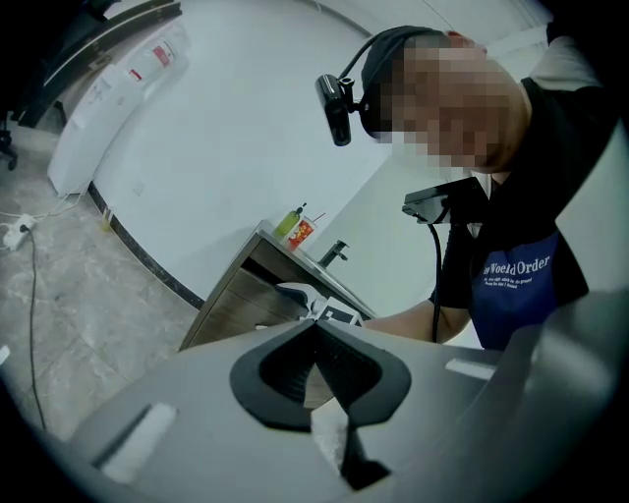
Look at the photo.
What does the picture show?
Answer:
A fisheye view over a gripper's black jaws shows a person in a cap and apron near a small sink cabinet in a white-walled room.
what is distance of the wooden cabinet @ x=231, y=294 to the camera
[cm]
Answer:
31.8 centimetres.
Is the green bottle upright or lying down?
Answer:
The green bottle is standing upright.
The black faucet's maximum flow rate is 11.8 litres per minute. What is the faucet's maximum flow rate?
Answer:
The faucet's maximum flow rate is 11.8 litres per minute.
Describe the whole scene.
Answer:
A person wearing a dark cap with a camera attached and a blue apron leans in on the right, with a blurred face. Behind them, a wood-fronted cabinet with a black faucet, a green bottle and a red and white cup stands against a white wall. Black gripper jaws fill the lower foreground, and a cable runs across the grey tiled floor on the left.
